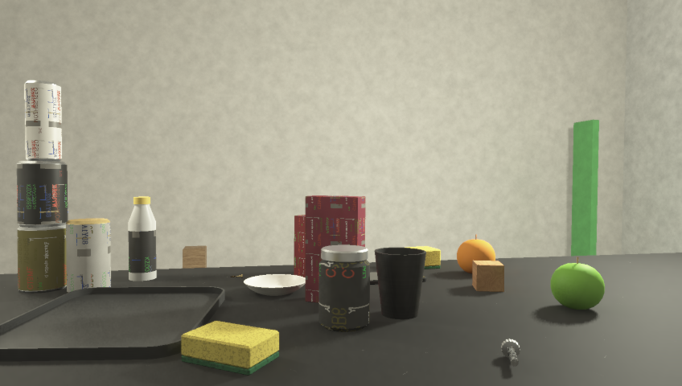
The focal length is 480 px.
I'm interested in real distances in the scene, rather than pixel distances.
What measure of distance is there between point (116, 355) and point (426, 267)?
666 millimetres

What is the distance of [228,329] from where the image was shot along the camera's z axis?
525 millimetres

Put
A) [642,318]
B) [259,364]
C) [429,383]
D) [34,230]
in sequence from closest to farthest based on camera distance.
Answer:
[429,383] → [259,364] → [642,318] → [34,230]

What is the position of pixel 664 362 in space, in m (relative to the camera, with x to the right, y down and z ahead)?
(0.345, 0.180, 0.512)

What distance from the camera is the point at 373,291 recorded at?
2.708 ft

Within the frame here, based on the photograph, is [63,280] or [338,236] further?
[63,280]

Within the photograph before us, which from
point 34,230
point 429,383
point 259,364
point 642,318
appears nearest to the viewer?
point 429,383

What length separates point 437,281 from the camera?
0.912m

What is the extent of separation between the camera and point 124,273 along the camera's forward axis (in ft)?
3.167

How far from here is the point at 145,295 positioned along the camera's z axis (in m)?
0.777

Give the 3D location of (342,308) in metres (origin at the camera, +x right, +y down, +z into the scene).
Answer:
(0.002, 0.144, 0.601)

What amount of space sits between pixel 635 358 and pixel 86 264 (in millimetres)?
780

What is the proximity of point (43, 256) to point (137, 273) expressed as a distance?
0.157 meters

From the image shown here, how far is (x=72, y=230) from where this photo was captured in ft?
2.553

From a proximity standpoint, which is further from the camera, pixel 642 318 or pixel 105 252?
pixel 105 252

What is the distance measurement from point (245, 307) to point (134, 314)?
0.153m

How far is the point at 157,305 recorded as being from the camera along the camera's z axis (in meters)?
0.719

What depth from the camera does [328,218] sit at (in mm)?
737

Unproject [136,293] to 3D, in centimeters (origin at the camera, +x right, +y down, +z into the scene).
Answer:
(-33.5, 16.5, 78.8)

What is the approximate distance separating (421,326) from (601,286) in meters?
0.278

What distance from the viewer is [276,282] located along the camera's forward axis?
0.854 metres

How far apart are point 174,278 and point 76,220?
0.694 feet
